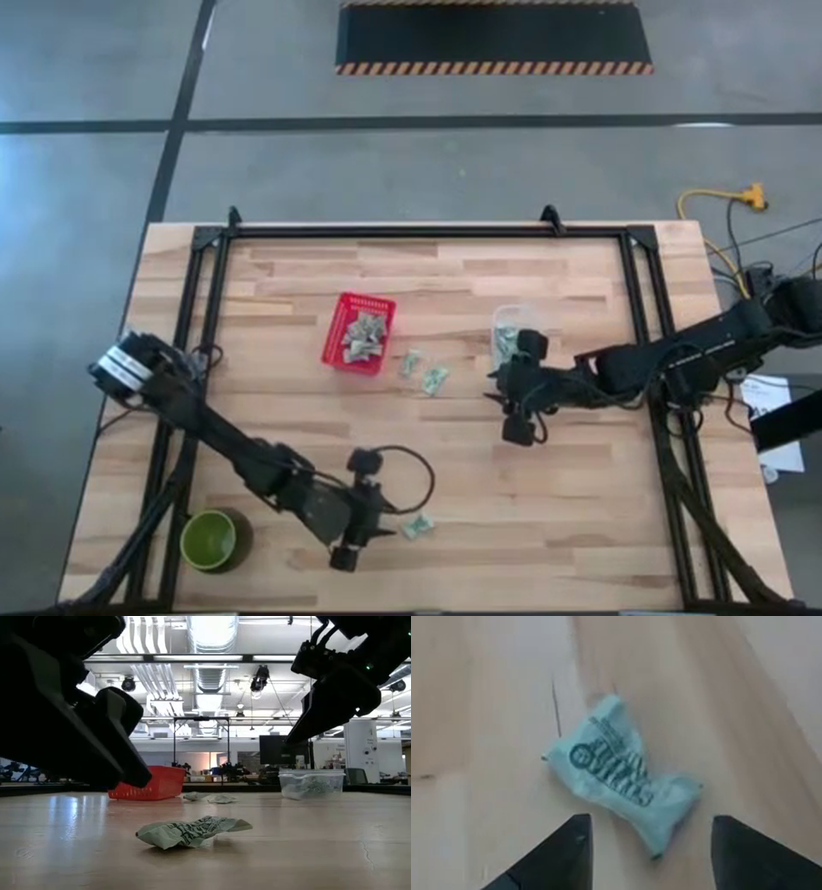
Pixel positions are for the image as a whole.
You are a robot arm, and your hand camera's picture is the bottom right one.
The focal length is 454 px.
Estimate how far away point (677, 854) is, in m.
0.139
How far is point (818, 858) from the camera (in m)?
0.139
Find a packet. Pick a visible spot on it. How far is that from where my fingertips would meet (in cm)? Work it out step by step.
Where the fingertips would meet: pixel (654, 834), depth: about 11.0 cm
Packet: pixel (625, 774), depth: about 14.6 cm
Forward = object depth - fingertip depth = 14.6 - 11.0 = 3.6 cm
Right of the fingertips: about -0.6 cm
Down from the fingertips: about -1.3 cm
Total distance = sqrt(forward^2 + right^2 + down^2) = sqrt(3.6^2 + (-0.6)^2 + (-1.3)^2) = 3.9 cm
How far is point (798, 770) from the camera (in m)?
0.156
